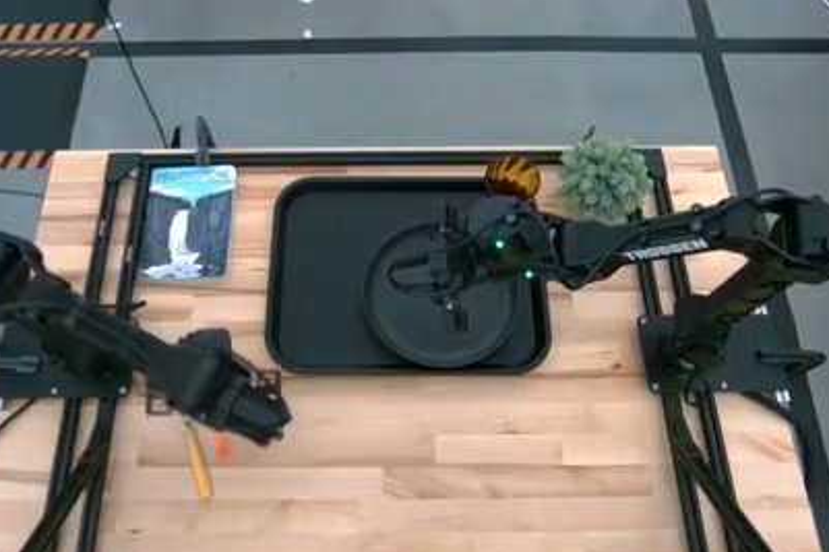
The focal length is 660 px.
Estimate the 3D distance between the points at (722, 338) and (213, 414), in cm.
67.1
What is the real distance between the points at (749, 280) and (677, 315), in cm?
16.1
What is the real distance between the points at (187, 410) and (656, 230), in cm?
56.1
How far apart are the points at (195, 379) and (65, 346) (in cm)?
26.2
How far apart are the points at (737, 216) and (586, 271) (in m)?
0.176
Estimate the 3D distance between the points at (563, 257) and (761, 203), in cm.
21.7
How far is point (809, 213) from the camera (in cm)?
68.8
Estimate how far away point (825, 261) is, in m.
0.671
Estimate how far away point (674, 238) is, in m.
0.723
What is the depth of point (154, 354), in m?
0.710
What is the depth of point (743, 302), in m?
0.812
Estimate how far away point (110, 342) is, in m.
0.687
